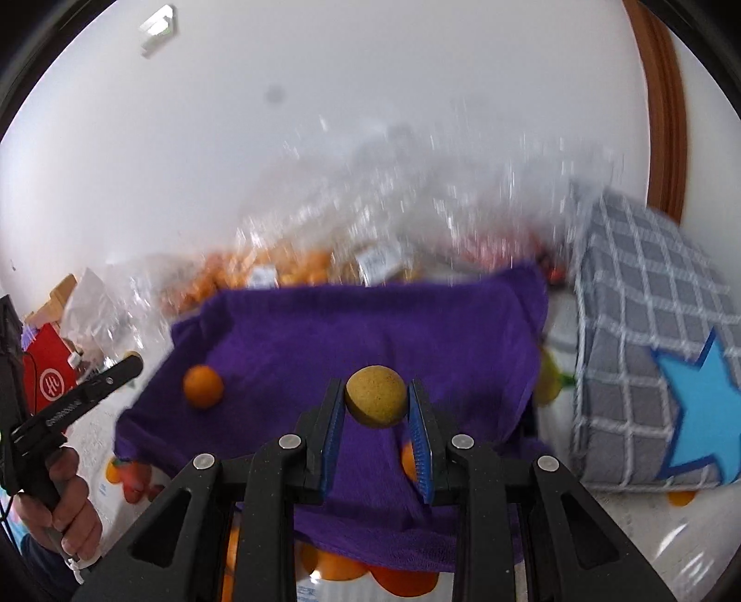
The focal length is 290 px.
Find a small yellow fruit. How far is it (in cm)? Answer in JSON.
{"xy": [376, 402], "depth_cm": 10.6}
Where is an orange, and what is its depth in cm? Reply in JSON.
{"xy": [202, 383], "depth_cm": 21.2}
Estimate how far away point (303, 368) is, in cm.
24.3
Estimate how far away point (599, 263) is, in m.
0.190
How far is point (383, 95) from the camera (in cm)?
29.4
